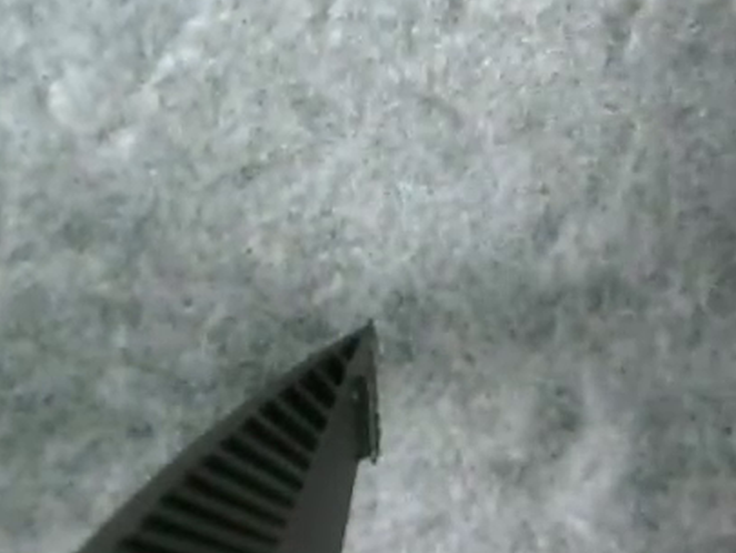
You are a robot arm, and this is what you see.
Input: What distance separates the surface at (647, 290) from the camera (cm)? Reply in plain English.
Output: Measured from the camera, the surface at (647, 290) is 13.9 cm away.
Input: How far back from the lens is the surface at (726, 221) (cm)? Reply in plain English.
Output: The estimated depth of the surface at (726, 221) from the camera is 14.0 cm.
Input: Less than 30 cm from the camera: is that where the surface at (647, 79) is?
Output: Yes
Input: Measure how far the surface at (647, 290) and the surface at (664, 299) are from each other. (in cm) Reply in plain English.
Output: Taking depth into account, the surface at (647, 290) and the surface at (664, 299) are 0.3 cm apart.
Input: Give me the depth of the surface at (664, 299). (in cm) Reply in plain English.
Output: The surface at (664, 299) appears at a camera distance of 14.0 cm.
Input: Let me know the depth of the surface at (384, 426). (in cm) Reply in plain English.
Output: In camera coordinates, the surface at (384, 426) has a depth of 13.7 cm.
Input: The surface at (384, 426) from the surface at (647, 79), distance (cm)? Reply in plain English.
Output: Going straight from the surface at (384, 426) to the surface at (647, 79) covers 7.5 cm.
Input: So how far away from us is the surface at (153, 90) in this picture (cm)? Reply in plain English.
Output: Seen from the camera, the surface at (153, 90) lies at a depth of 13.2 cm.
